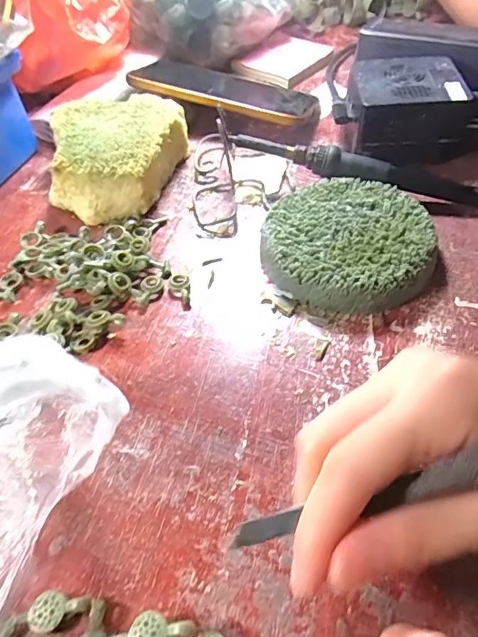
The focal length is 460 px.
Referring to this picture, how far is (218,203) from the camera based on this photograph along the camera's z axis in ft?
1.126

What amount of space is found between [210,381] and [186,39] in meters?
0.357

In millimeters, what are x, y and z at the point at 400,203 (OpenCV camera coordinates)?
(102, -73, 289)

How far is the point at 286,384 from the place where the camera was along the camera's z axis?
0.240 meters

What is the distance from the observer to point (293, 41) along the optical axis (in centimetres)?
48.4

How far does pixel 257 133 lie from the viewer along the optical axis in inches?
16.00

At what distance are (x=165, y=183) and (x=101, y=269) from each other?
4.42 inches

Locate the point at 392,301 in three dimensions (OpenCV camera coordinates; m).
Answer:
(0.087, -0.010, 0.262)

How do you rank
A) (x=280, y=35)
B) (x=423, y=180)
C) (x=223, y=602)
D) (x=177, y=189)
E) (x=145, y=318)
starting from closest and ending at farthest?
(x=223, y=602)
(x=145, y=318)
(x=423, y=180)
(x=177, y=189)
(x=280, y=35)

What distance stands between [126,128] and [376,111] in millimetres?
180

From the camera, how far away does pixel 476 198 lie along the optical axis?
0.310 m

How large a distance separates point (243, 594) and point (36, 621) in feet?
0.260

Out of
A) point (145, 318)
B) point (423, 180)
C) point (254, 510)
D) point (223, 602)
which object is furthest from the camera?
point (423, 180)

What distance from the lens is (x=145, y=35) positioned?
1.457 feet

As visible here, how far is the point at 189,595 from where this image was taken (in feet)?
0.596

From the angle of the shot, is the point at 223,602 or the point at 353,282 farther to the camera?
the point at 353,282

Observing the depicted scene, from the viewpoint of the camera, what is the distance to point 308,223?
28.3cm

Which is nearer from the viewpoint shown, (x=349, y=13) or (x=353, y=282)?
(x=353, y=282)

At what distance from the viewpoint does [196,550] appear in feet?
0.630

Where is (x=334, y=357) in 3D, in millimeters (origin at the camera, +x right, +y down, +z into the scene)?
(52, 21, 249)

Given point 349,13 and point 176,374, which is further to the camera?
point 349,13

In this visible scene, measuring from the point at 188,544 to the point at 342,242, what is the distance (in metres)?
0.179
